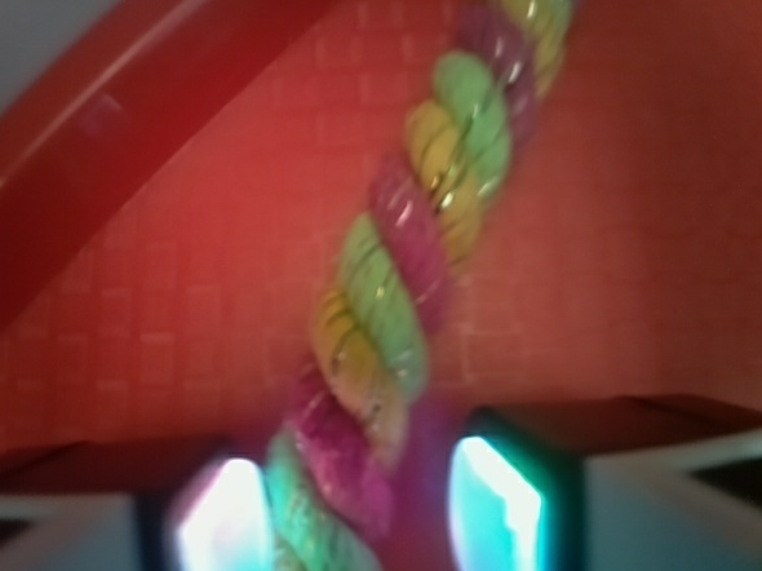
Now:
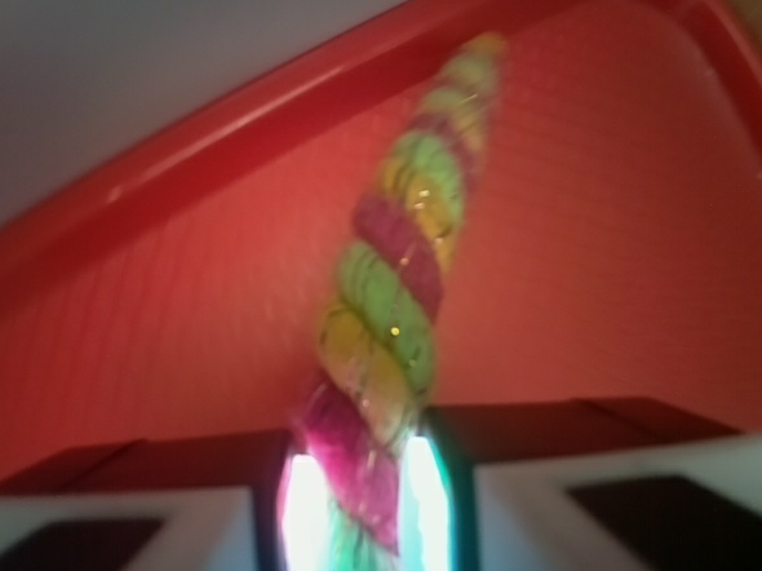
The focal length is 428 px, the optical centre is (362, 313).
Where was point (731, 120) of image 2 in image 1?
out of view
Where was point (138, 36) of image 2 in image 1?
out of view
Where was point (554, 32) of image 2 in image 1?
out of view
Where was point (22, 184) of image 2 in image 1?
out of view
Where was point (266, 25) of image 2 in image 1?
out of view
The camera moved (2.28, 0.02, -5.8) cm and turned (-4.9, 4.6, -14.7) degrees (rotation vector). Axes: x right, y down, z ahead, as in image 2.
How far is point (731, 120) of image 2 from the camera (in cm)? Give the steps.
Match in image 1: out of view, so can't triangulate
Depth ≈ 14.6 cm
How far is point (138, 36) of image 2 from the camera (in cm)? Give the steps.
Match in image 1: out of view, so can't triangulate
Depth ≈ 11.7 cm
